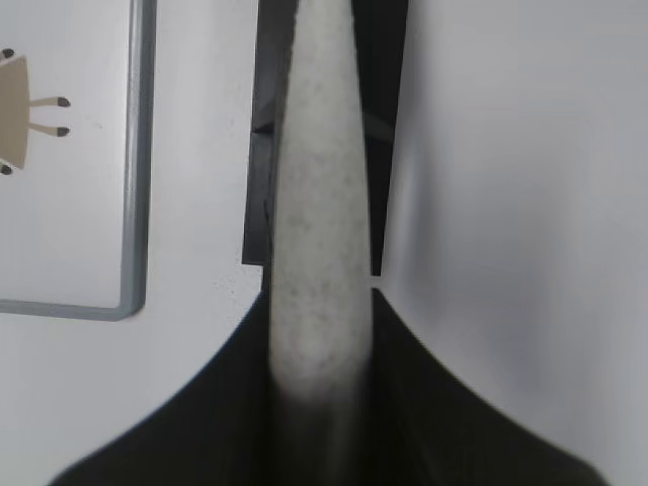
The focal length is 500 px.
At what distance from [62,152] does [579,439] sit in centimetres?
33.6

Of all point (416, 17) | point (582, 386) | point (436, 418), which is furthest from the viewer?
point (582, 386)

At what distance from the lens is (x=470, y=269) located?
0.919ft

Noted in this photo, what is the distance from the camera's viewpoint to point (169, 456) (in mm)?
60

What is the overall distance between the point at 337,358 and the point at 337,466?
1.7cm

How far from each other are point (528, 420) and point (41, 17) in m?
0.350

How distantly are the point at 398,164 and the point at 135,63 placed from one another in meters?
0.151

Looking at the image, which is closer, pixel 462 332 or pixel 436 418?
pixel 436 418

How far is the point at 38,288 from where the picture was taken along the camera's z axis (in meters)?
0.286

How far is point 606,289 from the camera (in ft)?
0.915

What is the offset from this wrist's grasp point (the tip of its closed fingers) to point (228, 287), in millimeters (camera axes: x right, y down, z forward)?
(-55, 11, 165)

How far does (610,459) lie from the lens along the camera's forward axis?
0.294m

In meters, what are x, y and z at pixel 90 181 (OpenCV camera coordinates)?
(-0.129, -0.024, 0.275)

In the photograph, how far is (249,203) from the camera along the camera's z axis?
0.908ft

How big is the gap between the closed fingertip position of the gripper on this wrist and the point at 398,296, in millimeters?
169

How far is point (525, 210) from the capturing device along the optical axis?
0.274 m

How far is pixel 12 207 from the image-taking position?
0.278 m

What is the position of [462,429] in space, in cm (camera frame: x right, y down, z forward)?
(1.8, 2.7, 6.6)

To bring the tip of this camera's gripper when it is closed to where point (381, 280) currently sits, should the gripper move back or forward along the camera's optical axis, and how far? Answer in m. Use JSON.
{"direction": "forward", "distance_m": 0.162}

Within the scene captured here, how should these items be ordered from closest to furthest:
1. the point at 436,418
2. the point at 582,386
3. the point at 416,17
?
the point at 436,418 → the point at 416,17 → the point at 582,386

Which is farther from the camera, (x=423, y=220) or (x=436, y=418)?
(x=423, y=220)

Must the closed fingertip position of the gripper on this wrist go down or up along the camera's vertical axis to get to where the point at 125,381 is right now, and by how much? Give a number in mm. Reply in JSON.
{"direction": "down", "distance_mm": 67}

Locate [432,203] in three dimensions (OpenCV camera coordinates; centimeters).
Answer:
(5.9, -1.2, 27.6)

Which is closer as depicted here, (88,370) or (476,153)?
(476,153)

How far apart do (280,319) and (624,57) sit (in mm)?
261

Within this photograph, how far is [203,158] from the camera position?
0.906 feet

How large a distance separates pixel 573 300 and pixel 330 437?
243mm
